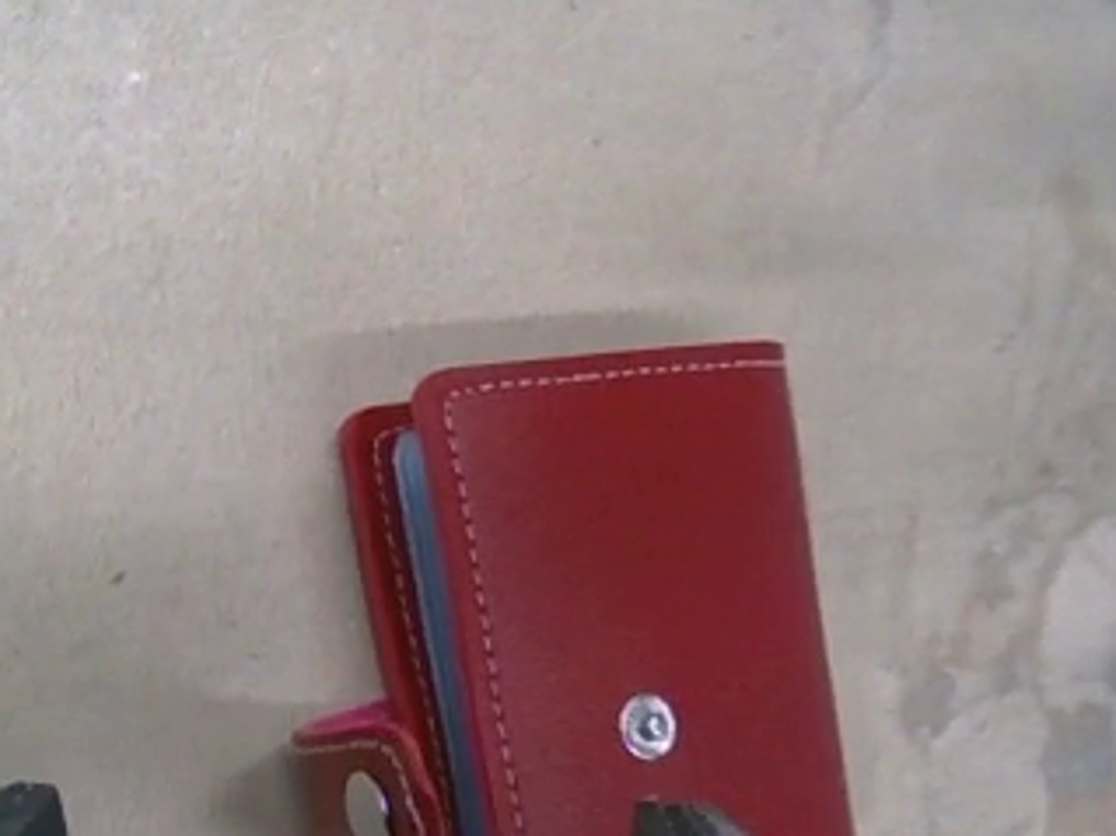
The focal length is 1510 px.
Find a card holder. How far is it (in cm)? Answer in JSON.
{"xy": [578, 515], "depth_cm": 20.6}
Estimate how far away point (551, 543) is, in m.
0.204
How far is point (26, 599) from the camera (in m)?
0.193
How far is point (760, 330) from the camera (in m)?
0.260
